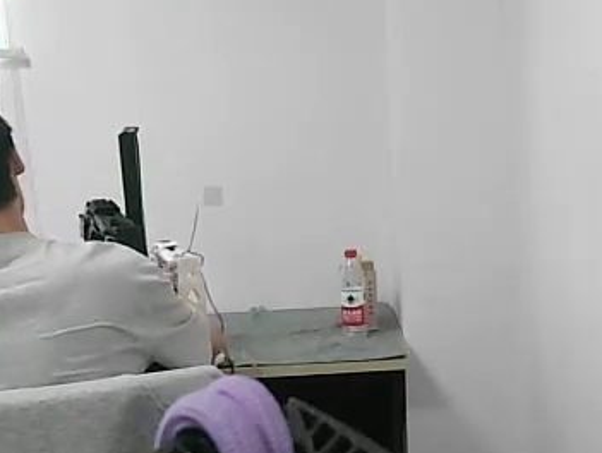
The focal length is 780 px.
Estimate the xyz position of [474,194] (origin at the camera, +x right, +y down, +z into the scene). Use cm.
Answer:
(39.8, -7.2, 178.1)

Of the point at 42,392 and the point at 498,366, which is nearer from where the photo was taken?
the point at 42,392

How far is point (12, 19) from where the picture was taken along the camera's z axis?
2.201 metres

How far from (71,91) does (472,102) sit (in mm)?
1121

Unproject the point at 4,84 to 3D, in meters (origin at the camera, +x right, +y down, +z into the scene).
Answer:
(-0.824, -0.391, 2.216)

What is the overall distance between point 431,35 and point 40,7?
1.092m

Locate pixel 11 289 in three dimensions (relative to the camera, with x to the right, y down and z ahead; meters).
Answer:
(-0.361, 0.079, 0.975)

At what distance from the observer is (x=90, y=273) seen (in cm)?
100.1

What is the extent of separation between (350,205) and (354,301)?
0.285 meters

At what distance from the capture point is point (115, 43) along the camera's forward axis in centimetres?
218.3

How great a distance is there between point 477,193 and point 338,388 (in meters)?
0.573

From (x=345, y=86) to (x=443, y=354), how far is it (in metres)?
0.771

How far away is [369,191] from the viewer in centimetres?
211.8

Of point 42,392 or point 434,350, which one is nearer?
point 42,392

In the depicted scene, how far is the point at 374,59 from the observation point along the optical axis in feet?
6.902

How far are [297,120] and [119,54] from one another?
20.67 inches

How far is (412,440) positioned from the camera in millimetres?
1850

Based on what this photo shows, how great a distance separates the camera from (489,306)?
1.773 m

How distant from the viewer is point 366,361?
168.3 centimetres

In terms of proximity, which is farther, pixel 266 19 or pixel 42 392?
pixel 266 19

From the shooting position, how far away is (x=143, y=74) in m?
2.181
